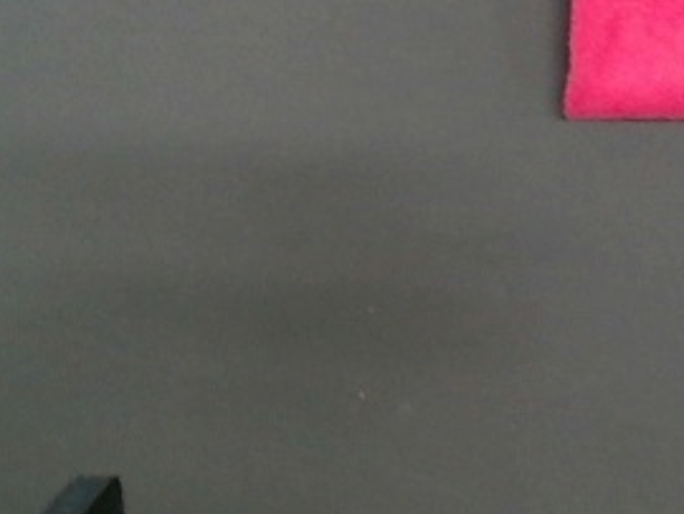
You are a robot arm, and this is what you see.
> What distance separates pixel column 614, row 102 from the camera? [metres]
~0.477 metres
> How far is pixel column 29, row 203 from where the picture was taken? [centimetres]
~59.6 centimetres
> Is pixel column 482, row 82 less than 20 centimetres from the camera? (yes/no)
no
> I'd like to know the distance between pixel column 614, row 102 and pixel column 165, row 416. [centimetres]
~32.6 centimetres
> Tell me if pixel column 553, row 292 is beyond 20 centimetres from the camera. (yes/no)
yes
